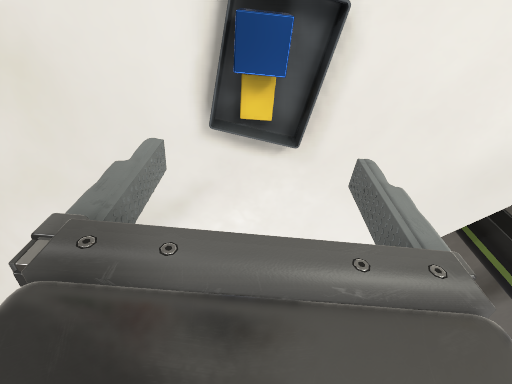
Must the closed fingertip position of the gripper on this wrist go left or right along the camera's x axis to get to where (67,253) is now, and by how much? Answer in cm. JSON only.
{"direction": "left", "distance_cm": 4.8}

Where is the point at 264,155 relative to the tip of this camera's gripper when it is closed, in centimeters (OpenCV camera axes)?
(1.1, -4.2, 27.7)

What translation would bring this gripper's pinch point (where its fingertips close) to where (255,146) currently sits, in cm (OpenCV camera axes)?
(-0.3, -5.4, 26.8)

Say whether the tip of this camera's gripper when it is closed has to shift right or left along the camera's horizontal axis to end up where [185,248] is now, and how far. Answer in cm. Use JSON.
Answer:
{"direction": "left", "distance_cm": 2.1}

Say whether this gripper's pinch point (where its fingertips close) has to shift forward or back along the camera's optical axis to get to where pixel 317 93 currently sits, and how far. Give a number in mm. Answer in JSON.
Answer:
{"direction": "forward", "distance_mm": 186}

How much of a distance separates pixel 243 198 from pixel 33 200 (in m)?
0.381

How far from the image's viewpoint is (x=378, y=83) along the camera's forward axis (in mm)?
374

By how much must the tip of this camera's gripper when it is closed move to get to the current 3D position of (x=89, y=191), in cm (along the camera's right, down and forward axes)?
(-6.8, 1.7, -5.5)

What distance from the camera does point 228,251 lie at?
72 mm

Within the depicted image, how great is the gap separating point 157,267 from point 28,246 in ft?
0.148

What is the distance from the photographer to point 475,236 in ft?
2.774

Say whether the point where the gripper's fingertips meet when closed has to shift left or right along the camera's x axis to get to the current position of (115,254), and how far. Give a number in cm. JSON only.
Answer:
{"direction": "left", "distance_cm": 3.7}

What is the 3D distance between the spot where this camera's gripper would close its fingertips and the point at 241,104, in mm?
237

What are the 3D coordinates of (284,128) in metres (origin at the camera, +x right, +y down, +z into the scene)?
(0.042, -0.094, 0.410)

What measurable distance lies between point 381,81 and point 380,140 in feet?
0.290

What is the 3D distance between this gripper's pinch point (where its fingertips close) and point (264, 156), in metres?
0.281

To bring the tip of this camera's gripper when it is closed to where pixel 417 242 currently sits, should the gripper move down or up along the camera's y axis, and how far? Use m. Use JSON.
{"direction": "down", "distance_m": 0.036}

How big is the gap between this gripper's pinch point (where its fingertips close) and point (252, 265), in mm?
100

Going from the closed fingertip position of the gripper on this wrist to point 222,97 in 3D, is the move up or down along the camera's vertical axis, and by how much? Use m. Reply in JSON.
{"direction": "up", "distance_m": 0.115}

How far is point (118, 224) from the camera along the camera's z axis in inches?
3.01
